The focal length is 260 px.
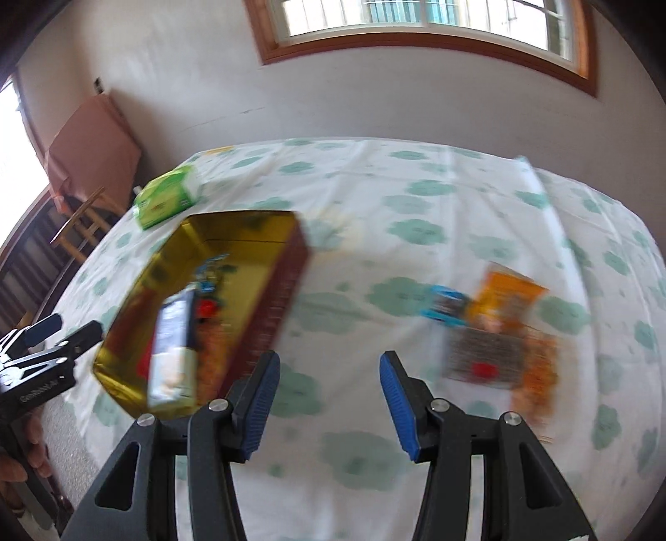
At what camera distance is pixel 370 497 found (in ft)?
0.432

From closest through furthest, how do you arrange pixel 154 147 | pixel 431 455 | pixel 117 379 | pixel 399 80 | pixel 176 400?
pixel 431 455 < pixel 176 400 < pixel 117 379 < pixel 399 80 < pixel 154 147

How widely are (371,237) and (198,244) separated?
233 mm

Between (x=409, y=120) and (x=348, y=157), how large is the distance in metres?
0.756

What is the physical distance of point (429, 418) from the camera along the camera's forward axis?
7.0 centimetres

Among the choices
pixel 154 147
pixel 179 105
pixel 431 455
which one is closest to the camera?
pixel 431 455

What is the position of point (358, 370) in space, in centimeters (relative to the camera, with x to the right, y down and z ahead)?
(2.4, 6.5, 19.4)

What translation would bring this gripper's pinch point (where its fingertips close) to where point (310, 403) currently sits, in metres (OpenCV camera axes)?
(-0.014, 0.053, 0.054)

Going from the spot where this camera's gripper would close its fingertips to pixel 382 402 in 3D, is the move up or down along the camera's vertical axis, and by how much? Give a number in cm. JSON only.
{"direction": "down", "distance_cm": 4.9}

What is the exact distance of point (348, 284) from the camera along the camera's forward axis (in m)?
0.247

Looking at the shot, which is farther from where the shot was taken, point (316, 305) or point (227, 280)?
point (227, 280)

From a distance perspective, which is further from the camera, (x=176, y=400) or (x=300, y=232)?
(x=300, y=232)

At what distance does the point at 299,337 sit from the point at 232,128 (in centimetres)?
150.9

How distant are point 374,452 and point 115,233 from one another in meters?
0.676

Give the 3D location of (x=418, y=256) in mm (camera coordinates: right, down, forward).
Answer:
(94, -32, 253)

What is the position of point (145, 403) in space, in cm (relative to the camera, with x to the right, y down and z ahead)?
(-18.9, 12.0, 19.5)

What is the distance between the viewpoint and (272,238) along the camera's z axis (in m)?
0.294

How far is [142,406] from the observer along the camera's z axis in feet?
0.634

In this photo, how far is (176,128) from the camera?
1.323m

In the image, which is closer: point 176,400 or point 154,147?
point 176,400

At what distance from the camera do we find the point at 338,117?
100.8cm

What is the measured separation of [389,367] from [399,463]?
101mm

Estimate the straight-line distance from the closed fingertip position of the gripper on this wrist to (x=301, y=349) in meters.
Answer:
0.088

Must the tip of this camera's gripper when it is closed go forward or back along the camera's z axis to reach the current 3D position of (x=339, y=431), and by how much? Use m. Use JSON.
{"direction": "forward", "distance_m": 0.037}

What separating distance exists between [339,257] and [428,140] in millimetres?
1004

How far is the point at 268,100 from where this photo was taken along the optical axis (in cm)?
103.2

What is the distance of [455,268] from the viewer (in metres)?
0.236
